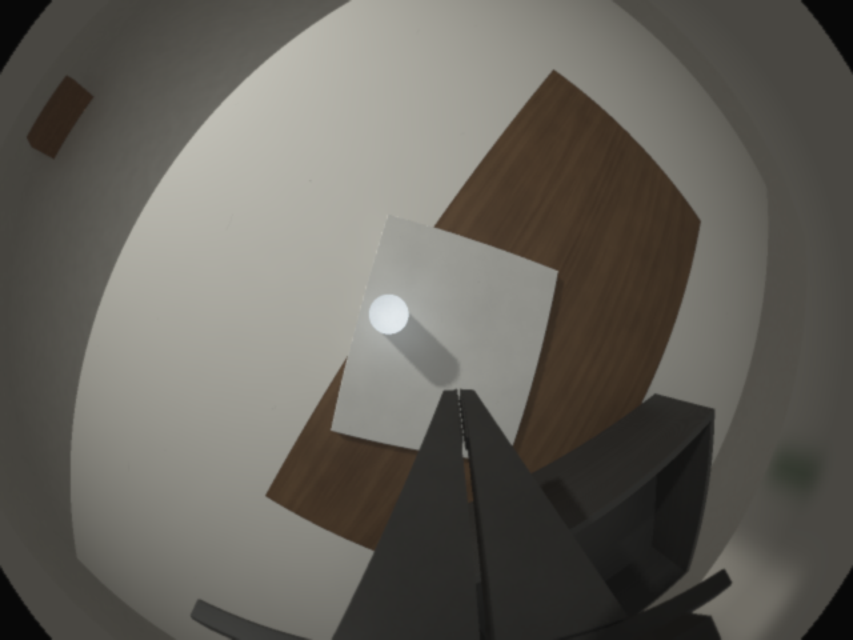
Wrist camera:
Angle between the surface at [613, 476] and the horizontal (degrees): 90
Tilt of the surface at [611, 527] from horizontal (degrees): 0
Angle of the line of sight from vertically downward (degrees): 9
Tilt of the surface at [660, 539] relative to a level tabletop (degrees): 90
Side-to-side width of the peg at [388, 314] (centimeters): 2
